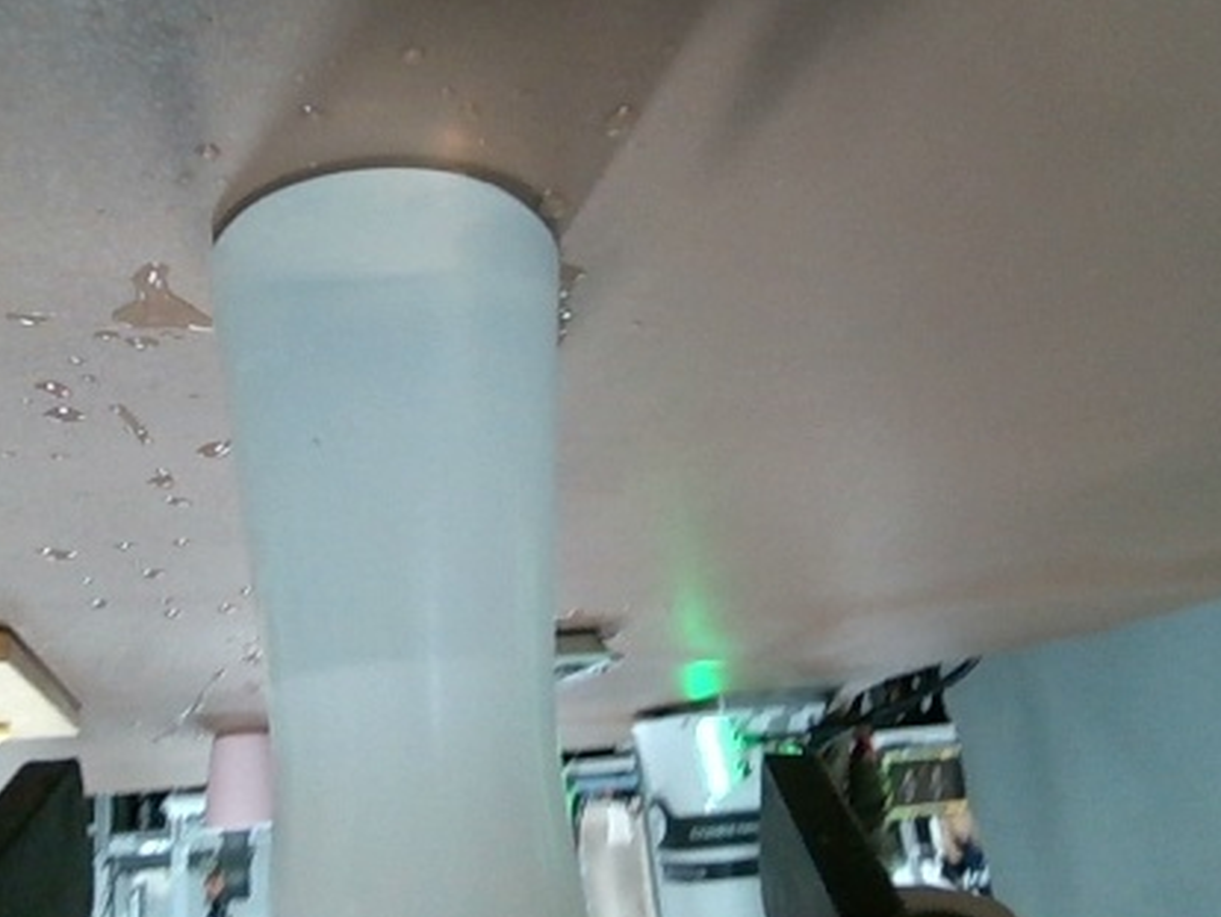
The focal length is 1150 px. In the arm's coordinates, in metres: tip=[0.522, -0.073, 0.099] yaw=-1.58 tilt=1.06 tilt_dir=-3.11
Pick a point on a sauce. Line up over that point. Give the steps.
Sauce: at (393, 526)
Going straight down, the gripper lands at: (395, 148)
Offset right in the picture ≈ -0.005 m
Offset up in the picture ≈ -0.013 m
Picture right, in the arm's axes = (cos(yaw), sin(yaw)) = (cos(-1.58), sin(-1.58)) = (-0.009, -1.000)
Picture up, in the arm's axes = (-sin(yaw), cos(yaw)) = (1.000, -0.009)
Move = offset right × picture right + offset up × picture up = -0.005 × (-0.009, -1.000) + (-0.013) × (1.000, -0.009) = (-0.013, 0.005) m
Goal = tip + move = (0.522, -0.073) + (-0.013, 0.005) = (0.509, -0.068) m
Distance to move = √((-0.013)² + 0.005²) = 0.014 m
Already lined up (within 0.02 m)? 0.014 < 0.02, so yes
